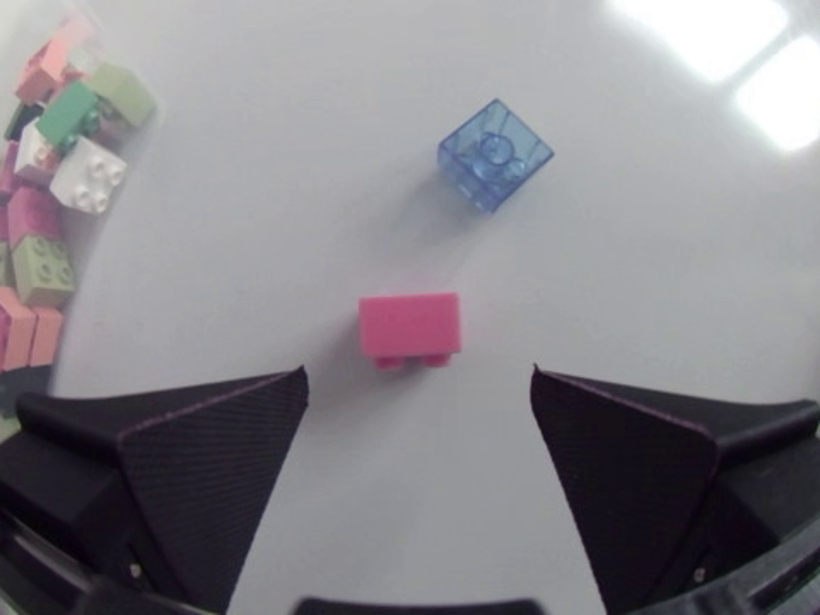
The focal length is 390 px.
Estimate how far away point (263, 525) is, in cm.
14.1
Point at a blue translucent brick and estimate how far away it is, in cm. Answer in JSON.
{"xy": [494, 154], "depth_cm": 13.5}
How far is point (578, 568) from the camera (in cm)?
13.8
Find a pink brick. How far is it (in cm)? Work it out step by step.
Position in the image: (410, 325)
Endpoints: (359, 332), (460, 328)
Span in the image = √((460 − 359)² + (332 − 328)²) = 101 px
Actual span ≈ 3.1 cm
Depth = focal length × actual span ÷ span in the image = 390 × 3.1 ÷ 101 = 12.0 cm
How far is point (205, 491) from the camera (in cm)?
6.0
